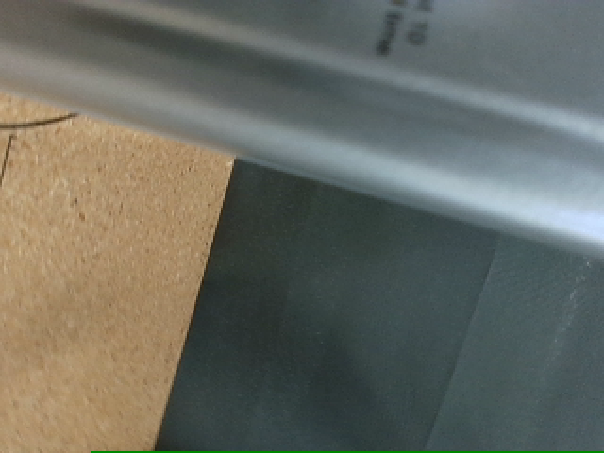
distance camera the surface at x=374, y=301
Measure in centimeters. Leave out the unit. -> 40.8
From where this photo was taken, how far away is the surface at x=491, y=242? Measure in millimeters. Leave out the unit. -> 385
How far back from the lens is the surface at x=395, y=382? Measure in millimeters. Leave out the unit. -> 411
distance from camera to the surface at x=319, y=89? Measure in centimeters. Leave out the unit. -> 5.4
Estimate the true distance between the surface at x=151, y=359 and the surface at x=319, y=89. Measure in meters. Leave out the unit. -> 0.368
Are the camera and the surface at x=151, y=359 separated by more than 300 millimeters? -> Yes
